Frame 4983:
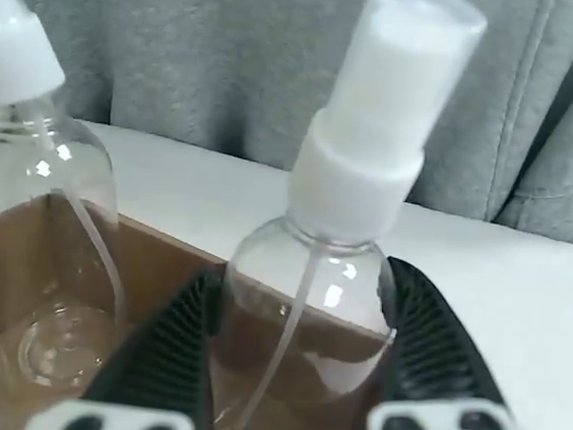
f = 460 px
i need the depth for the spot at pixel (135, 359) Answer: approximately 0.093 m
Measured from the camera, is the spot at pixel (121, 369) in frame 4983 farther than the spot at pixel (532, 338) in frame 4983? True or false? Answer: false
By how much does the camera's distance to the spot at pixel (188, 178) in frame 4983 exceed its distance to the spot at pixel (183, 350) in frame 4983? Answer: approximately 0.229 m
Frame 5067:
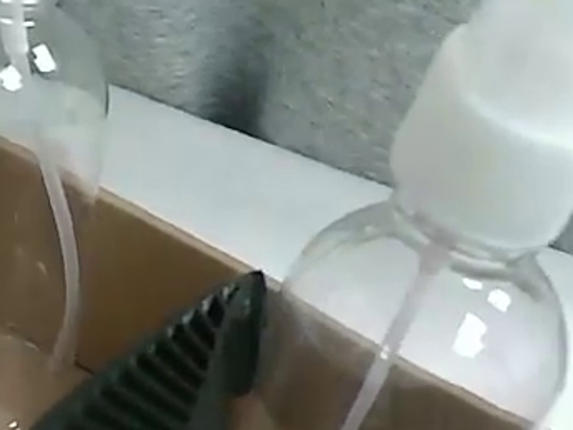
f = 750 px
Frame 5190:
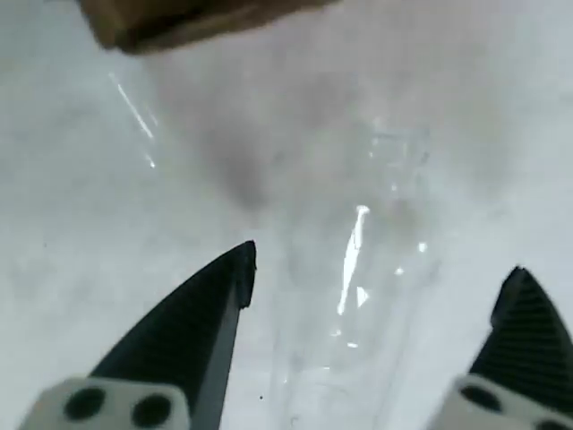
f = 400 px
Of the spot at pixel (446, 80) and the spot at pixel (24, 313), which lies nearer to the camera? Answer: the spot at pixel (446, 80)
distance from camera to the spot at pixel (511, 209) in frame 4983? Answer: approximately 0.311 m
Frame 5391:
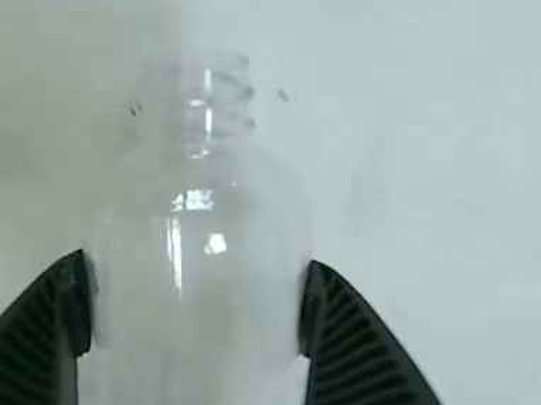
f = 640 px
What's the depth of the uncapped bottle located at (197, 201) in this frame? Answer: approximately 0.144 m
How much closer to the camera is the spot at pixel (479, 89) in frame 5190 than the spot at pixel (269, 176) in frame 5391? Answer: 0.031 m
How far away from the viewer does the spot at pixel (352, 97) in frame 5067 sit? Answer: approximately 0.321 m
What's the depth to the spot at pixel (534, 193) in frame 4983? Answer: approximately 0.298 m
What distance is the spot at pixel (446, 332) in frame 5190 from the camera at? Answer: approximately 0.153 m
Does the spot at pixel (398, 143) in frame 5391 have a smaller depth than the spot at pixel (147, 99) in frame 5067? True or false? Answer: true
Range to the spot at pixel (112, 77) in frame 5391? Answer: approximately 0.138 m
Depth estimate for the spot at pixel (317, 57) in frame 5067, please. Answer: approximately 0.318 m
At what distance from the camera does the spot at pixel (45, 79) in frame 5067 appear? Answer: approximately 0.145 m
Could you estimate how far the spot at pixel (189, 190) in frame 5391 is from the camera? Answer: approximately 0.143 m
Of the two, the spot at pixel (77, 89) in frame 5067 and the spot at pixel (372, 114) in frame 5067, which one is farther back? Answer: the spot at pixel (372, 114) in frame 5067
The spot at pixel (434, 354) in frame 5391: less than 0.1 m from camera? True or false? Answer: false
